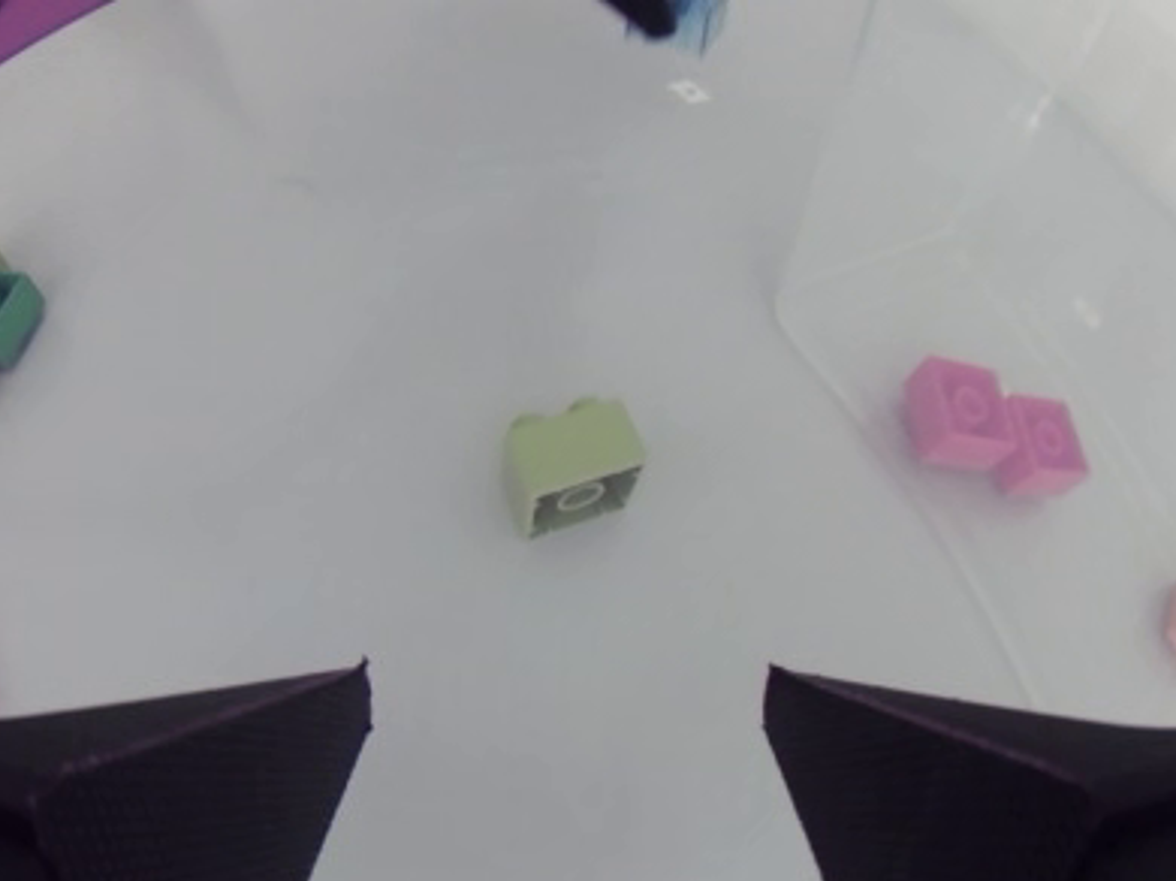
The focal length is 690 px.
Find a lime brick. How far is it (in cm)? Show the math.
Position in the image: (577, 466)
Edge pixels: (509, 483), (640, 439)
Apparent size = sqrt((640 - 509)^2 + (483 - 439)^2) = 138 px
Actual size: about 3.4 cm
Depth = focal length * actual size / apparent size = 690 * 3.4 / 138 = 17.0 cm
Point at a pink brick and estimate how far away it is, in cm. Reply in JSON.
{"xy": [993, 426], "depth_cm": 20.5}
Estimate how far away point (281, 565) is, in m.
0.178
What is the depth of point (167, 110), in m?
0.253
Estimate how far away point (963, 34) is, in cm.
16.0
